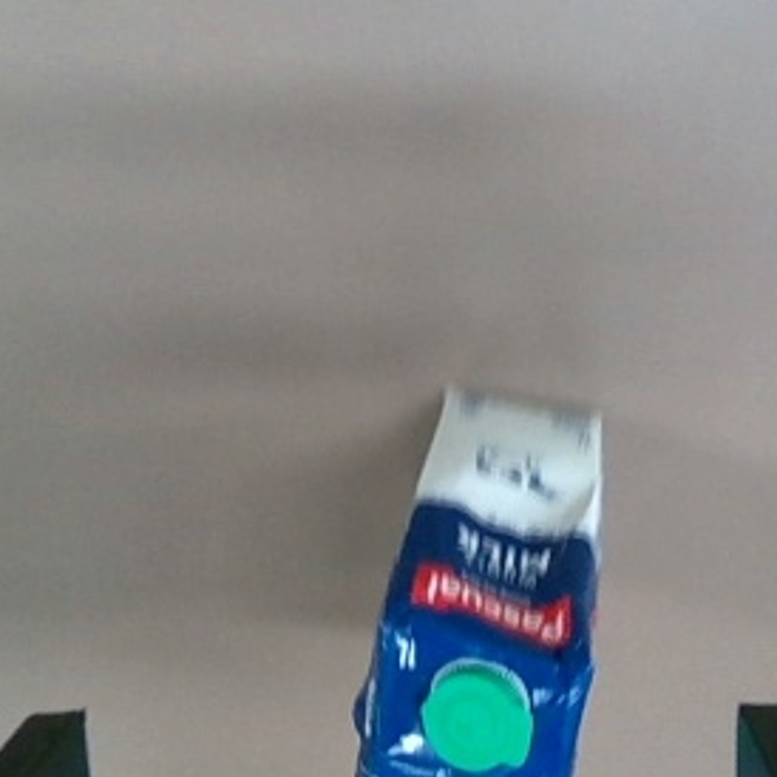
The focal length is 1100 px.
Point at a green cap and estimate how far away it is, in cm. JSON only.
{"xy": [474, 710], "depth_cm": 34.5}
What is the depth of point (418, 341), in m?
0.521
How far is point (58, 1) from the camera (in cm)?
48.6
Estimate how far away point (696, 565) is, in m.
0.545
